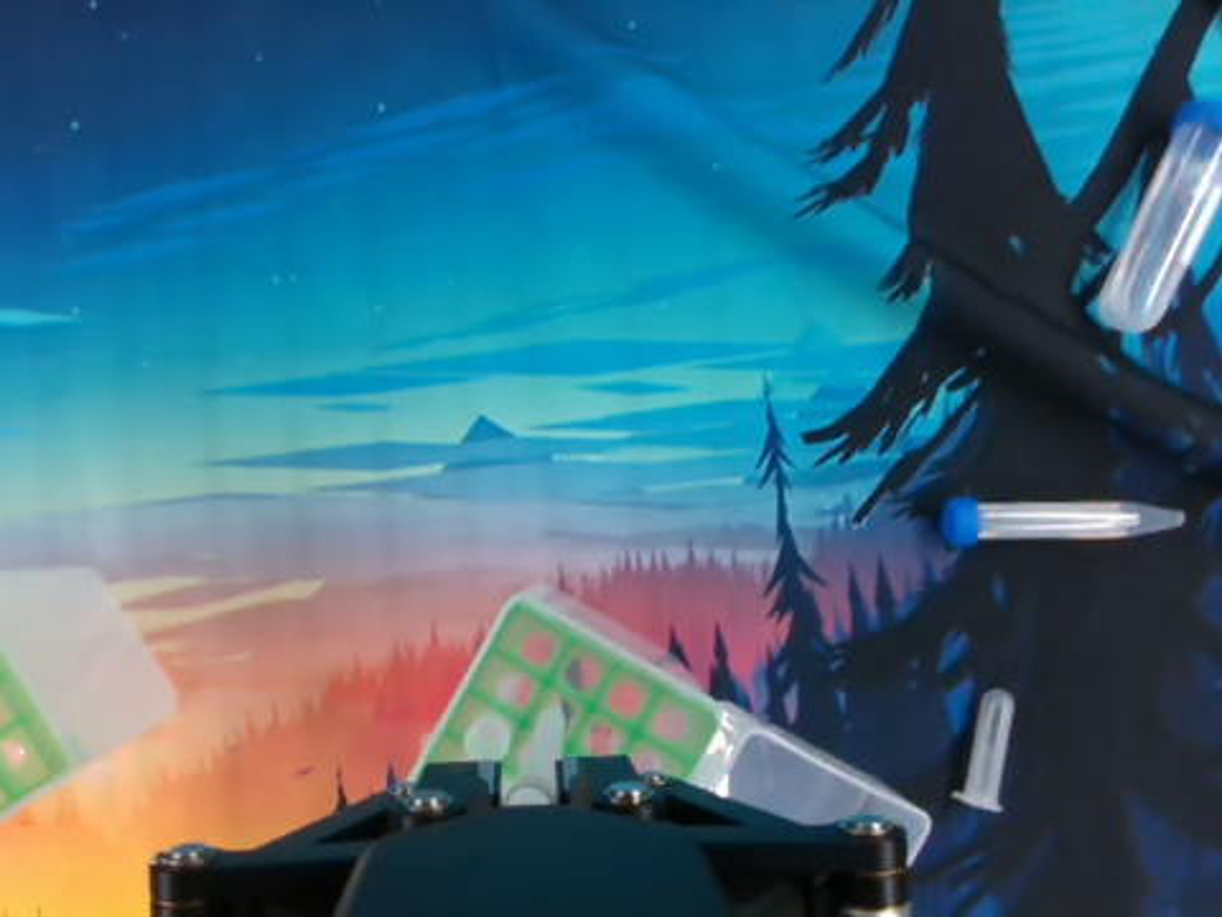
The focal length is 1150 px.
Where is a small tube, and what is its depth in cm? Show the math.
Pixel: (1218, 131)
Opposite edges: (1144, 199), (1204, 231)
Apparent size = √((1204 − 1144)² + (231 − 199)²) = 68 px
Actual size ≈ 2.9 cm
Distance from the camera = focal length × actual size / apparent size = 1150 × 2.9 / 68 = 49.0 cm
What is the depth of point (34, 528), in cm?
55.1
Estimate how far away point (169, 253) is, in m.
0.55
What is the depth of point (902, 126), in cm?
53.6
